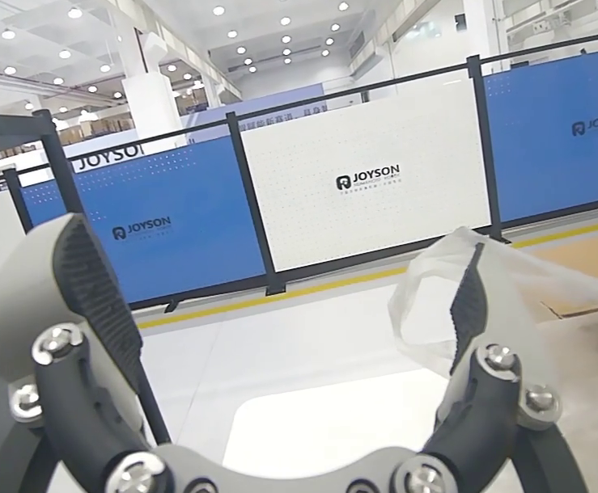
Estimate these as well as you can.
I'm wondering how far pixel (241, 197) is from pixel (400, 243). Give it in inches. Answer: 42.2in
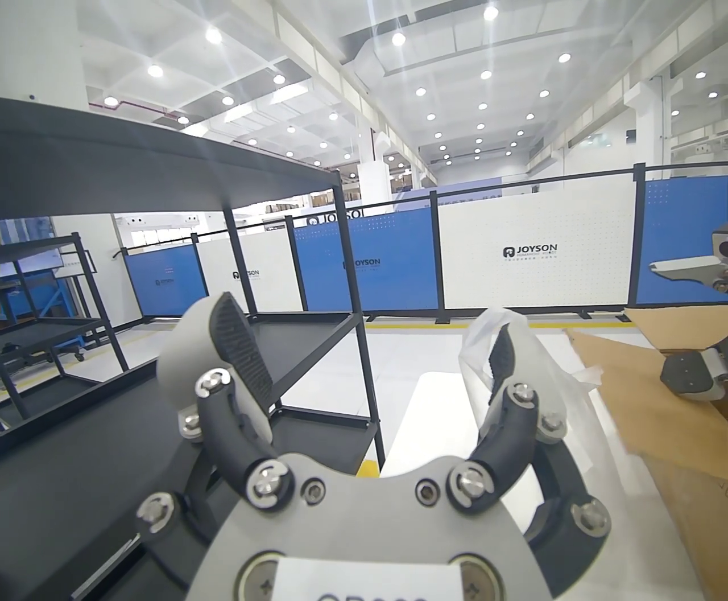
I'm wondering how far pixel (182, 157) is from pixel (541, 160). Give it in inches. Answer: 263.3in
